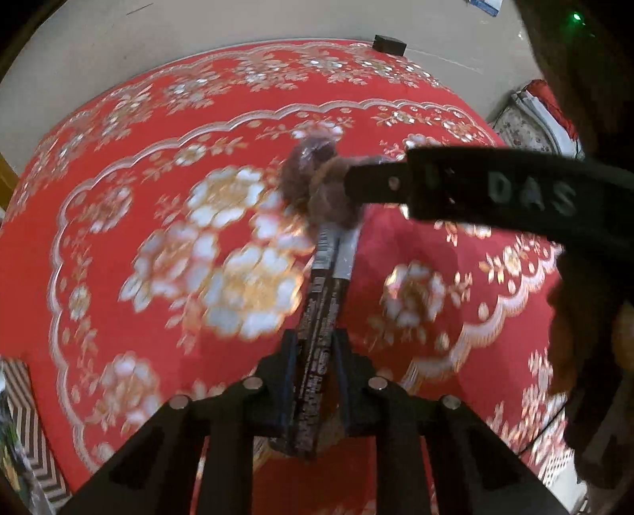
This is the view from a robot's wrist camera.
1. Distance of the surface at (218,91) from the lens, in millimeters?
234
2. Verify: the surface at (229,222) has smaller depth from the camera than the surface at (222,304). Yes or no?
no
3. Please tell me the depth of the surface at (220,268) as seen from the camera. Give it in millimeters.
142
4. Report the depth value at the surface at (301,217). Give it in millimeters.
165
5. From where this photo was taken, how far away is the surface at (364,136), in millimeters?
215
6. I want to know how far the surface at (249,282) is from the camera. Give it in millimeters.
141
